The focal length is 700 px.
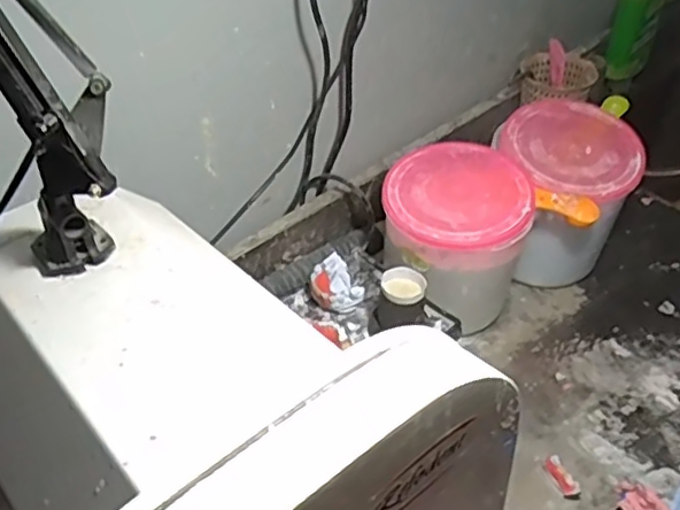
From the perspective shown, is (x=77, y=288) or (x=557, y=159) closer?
(x=77, y=288)

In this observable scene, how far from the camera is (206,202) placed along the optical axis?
734 mm

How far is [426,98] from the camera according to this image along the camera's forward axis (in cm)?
93.4

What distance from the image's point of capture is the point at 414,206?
2.419 ft

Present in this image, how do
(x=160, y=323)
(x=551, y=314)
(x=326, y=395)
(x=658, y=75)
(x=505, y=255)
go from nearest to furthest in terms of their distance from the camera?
(x=326, y=395) < (x=160, y=323) < (x=505, y=255) < (x=551, y=314) < (x=658, y=75)

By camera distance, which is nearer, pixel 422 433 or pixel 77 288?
pixel 422 433

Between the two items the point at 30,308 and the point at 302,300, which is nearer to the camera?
the point at 30,308

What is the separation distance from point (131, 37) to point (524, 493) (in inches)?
21.62

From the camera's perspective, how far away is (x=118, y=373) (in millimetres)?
374

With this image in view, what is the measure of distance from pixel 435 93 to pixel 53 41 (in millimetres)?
639

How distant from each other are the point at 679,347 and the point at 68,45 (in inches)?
28.16

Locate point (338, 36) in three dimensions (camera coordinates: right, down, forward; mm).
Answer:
(-2, -232, 748)

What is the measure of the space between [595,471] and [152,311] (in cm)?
49.5

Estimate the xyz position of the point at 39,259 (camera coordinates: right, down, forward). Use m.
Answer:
(-0.193, 0.003, 0.443)

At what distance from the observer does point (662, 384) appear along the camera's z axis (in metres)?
0.772

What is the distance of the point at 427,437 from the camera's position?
0.333 m

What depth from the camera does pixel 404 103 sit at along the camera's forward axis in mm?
905

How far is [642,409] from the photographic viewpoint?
0.750m

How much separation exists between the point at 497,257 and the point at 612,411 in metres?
0.204

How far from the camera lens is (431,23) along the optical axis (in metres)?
0.865

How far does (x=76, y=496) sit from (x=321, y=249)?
0.533 meters

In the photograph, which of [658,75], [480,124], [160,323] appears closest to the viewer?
[160,323]

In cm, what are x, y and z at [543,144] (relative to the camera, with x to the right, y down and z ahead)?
(22.8, -12.4, 80.4)
